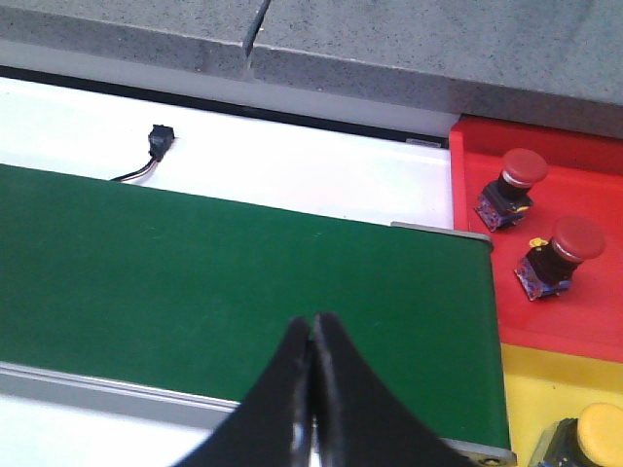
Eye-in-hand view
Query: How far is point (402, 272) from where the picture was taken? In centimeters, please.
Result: Close to 34 cm.
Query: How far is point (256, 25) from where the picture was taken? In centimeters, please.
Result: Close to 48 cm.
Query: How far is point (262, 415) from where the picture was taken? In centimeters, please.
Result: Close to 7 cm.
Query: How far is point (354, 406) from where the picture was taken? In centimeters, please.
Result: Close to 7 cm.
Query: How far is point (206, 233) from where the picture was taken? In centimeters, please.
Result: Close to 35 cm.
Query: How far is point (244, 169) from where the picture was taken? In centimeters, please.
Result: Close to 49 cm.
